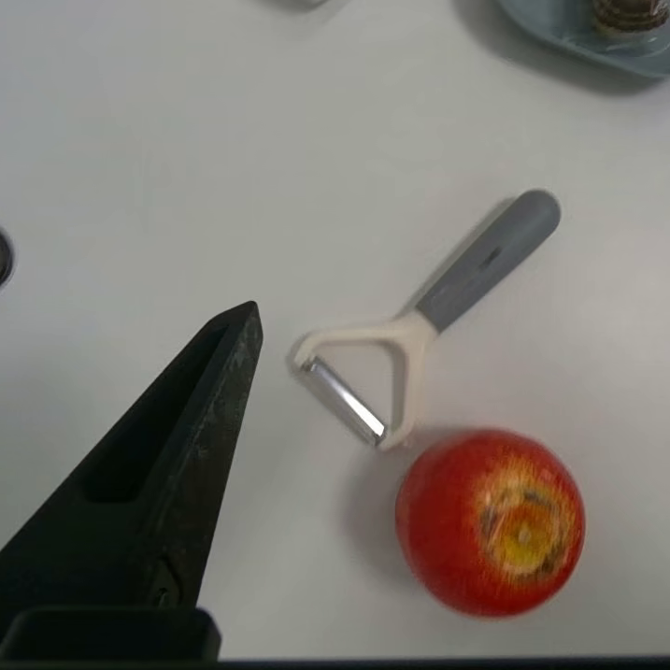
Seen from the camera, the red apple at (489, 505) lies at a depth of 23 cm.
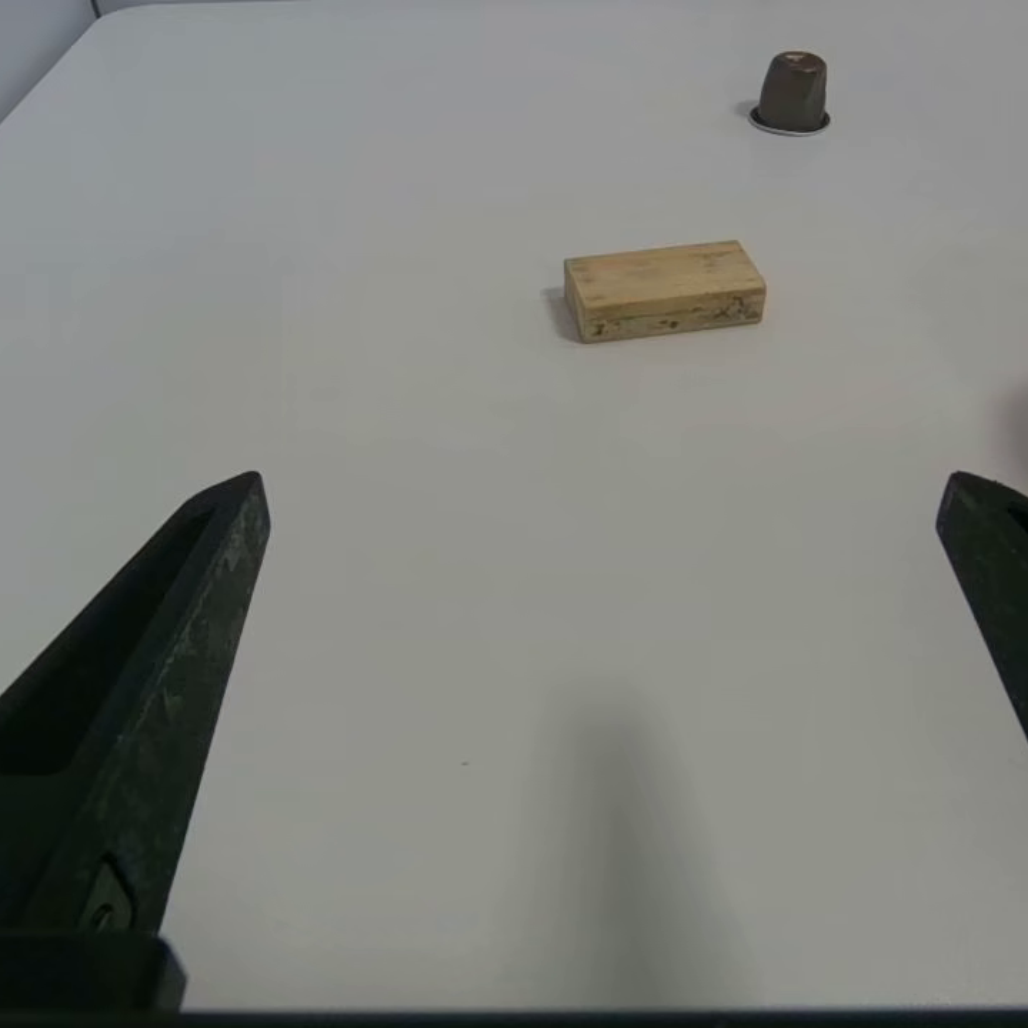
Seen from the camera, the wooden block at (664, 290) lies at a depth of 29 cm.
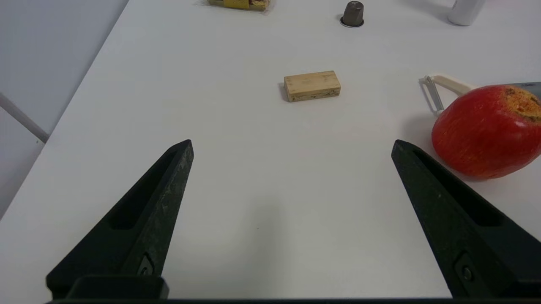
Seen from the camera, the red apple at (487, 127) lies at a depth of 21 cm.
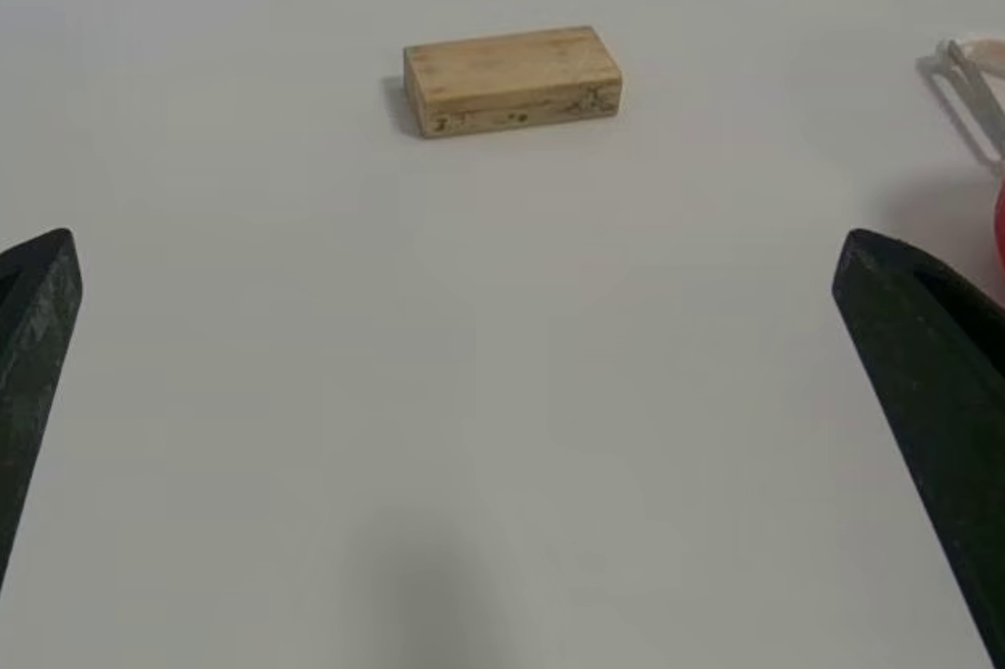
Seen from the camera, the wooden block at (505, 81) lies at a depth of 30 cm.
